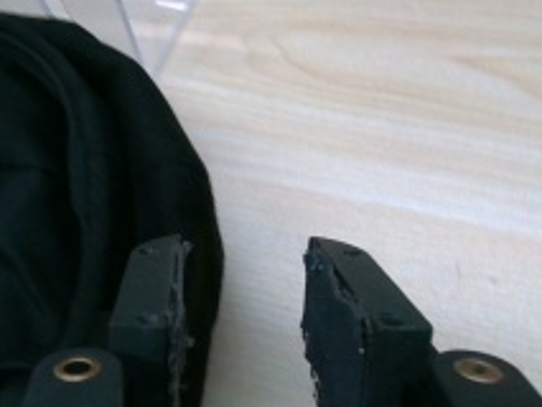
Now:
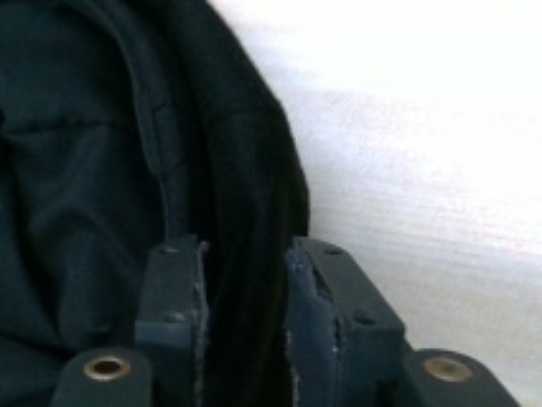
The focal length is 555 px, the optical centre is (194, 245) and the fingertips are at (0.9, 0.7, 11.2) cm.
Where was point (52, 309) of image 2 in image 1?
out of view
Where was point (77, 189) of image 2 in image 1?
out of view
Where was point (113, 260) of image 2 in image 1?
[23, 300]
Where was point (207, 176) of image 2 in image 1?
[129, 223]
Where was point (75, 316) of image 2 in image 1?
out of view
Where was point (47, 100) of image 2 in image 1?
out of view
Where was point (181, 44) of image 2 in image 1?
[120, 107]
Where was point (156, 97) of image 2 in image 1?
[91, 145]
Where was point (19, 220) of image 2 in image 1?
out of view
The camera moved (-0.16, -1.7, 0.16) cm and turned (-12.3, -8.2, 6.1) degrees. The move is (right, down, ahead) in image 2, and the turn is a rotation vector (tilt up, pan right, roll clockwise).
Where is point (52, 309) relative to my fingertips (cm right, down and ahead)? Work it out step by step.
Match in image 1: out of view, so can't triangulate
Depth by eye ≈ 14.2 cm
Right of the camera = (x - centre x) · depth / focal length = (52 - 194) · 14.2 / 555 = -3.6 cm
Down from the camera = (y - centre y) · depth / focal length = (309 - 245) · 14.2 / 555 = 1.6 cm
Offset = (right, down, depth) - fingertips = (-3.6, 1.6, 14.2) - (0.9, 0.7, 11.2) = (-4.5, 0.9, 3.0) cm
If I closed now, would that point be between the fingertips? no
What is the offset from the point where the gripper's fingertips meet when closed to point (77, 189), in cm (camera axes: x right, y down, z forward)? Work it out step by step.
Match in image 1: out of view, so can't triangulate
Depth by eye ≈ 14.1 cm
Right of the camera = (x - centre x) · depth / focal length = (77 - 194) · 14.1 / 555 = -3.0 cm
Down from the camera = (y - centre y) · depth / focal length = (189 - 245) · 14.1 / 555 = -1.4 cm
Offset = (right, down, depth) - fingertips = (-3.0, -1.4, 14.1) - (0.9, 0.7, 11.2) = (-3.9, -2.1, 2.9) cm
If I closed now, would that point be between the fingertips? no
